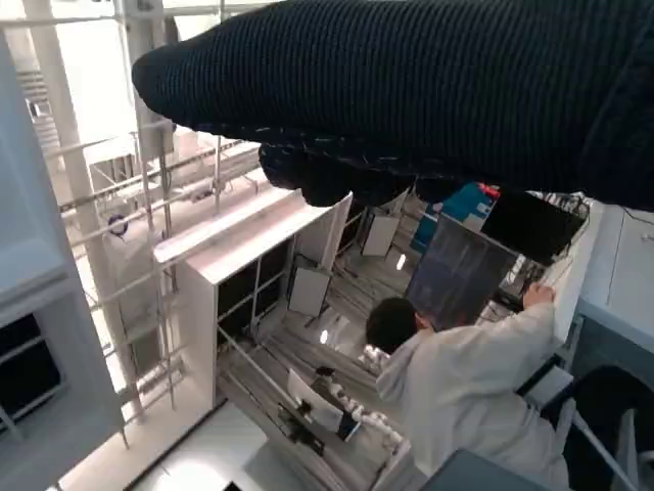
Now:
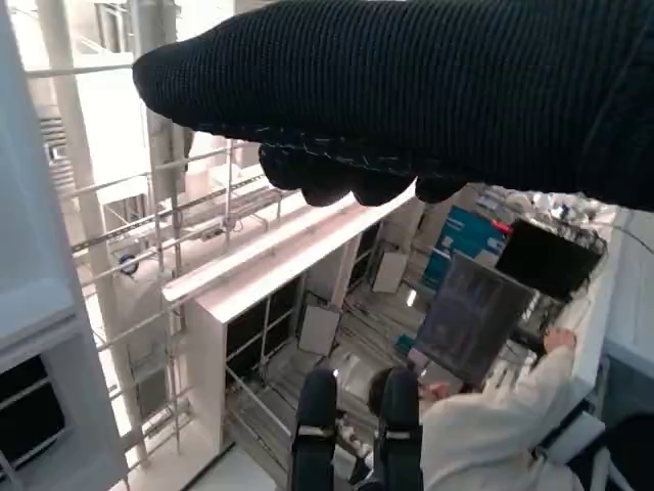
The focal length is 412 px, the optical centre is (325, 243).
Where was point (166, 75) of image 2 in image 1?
on the gripper
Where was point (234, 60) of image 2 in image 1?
on the gripper
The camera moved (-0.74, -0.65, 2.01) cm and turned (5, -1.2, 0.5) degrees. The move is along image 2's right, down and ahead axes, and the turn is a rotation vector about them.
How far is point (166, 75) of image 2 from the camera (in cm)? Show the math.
Match in image 1: it moves with the camera, so can't triangulate
Estimated depth ≈ 7.9 cm
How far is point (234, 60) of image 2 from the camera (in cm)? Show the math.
Match in image 1: it moves with the camera, so can't triangulate
Estimated depth ≈ 7.2 cm
